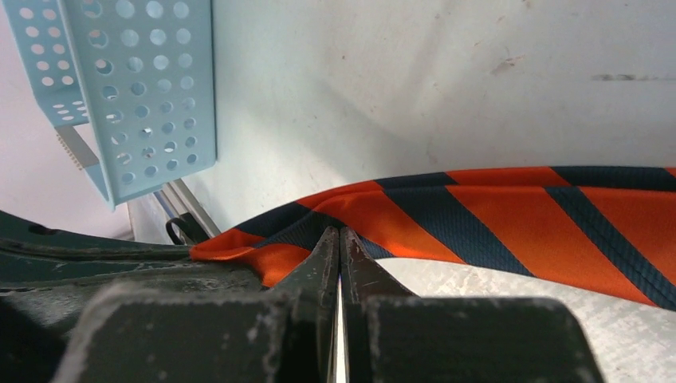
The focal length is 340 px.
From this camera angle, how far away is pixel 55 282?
109 millimetres

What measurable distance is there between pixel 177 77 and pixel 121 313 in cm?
22.6

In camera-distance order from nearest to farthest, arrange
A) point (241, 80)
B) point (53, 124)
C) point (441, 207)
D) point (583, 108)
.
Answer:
point (583, 108)
point (441, 207)
point (241, 80)
point (53, 124)

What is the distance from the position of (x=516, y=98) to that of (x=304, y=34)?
0.356 ft

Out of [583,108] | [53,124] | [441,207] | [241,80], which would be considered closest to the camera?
[583,108]

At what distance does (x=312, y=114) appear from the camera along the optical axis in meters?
0.187

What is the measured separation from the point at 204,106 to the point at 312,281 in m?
0.206

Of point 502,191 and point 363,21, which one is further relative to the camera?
point 363,21

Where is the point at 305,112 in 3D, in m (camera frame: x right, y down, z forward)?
(-0.020, -0.044, 0.190)

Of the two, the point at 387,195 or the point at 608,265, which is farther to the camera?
the point at 387,195

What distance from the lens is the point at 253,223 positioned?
0.146 metres

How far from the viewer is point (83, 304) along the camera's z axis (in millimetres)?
118

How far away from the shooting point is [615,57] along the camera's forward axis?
0.093 metres

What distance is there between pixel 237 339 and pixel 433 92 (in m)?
0.124

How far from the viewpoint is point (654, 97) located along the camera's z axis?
9.0 centimetres

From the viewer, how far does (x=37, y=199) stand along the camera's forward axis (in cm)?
47.5

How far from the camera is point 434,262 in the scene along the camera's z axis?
16.0 cm

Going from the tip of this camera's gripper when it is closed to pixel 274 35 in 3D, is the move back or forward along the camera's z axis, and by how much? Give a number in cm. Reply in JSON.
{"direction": "forward", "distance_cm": 4.0}

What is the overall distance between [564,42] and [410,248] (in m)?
0.086

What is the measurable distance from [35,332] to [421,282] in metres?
0.154

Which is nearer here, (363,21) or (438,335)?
(438,335)

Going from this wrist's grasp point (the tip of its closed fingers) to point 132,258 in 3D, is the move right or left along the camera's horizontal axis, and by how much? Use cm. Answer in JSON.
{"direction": "left", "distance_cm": 7.9}

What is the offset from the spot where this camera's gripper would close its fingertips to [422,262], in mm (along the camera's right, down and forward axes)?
(40, 16, 16)

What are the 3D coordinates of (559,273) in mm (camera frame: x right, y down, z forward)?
(72, 27, 113)

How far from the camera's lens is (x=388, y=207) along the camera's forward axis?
0.136 m

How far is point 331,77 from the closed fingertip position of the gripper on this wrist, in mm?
77

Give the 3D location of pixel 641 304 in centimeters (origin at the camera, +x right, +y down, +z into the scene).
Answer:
(9.5, 3.5, 10.7)
